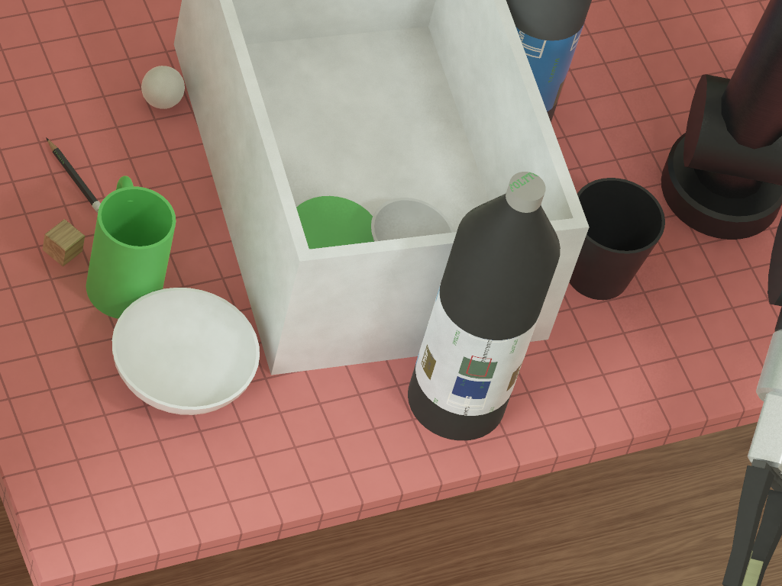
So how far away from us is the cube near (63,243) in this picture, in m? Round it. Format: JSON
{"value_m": 3.0}

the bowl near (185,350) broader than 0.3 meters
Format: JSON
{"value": false}

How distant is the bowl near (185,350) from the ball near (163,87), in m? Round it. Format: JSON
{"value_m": 0.3}

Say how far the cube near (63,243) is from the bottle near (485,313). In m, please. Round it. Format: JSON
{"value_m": 0.4}

